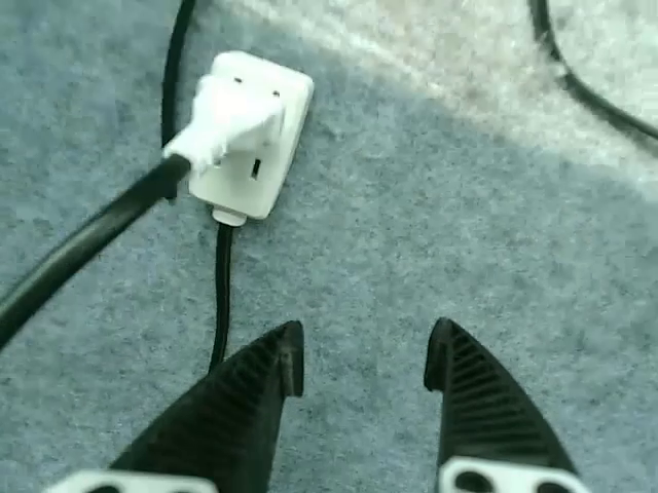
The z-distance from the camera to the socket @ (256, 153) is 16 centimetres.
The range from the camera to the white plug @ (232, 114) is 13 centimetres.
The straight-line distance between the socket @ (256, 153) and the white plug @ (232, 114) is 3 centimetres.
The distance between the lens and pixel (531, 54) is 16 centimetres.
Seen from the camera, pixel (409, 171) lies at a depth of 17 centimetres.
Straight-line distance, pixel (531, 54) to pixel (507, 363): 12 centimetres.
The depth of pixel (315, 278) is 18 centimetres.
